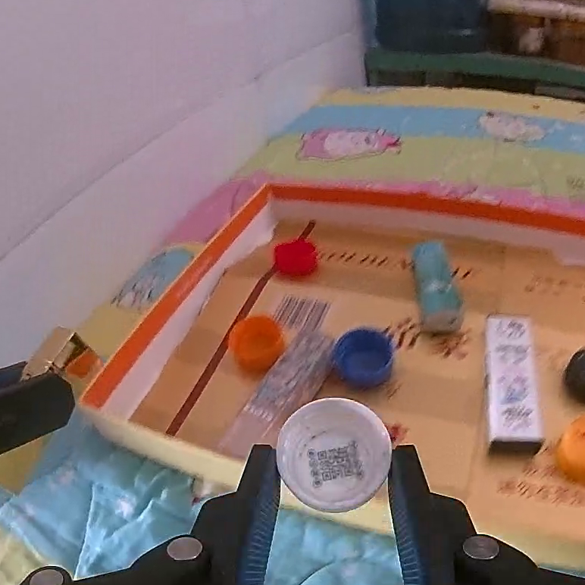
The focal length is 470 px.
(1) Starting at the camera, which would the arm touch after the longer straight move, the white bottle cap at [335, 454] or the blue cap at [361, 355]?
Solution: The blue cap
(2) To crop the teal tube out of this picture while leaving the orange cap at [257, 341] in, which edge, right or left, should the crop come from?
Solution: Right
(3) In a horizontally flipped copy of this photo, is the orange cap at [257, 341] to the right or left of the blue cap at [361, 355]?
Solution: Right
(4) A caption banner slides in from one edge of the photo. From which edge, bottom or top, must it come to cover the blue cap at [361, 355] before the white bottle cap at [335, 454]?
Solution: Top
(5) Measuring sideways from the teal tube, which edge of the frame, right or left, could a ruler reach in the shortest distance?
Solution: Right
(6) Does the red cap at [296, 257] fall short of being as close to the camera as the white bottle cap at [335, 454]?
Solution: Yes
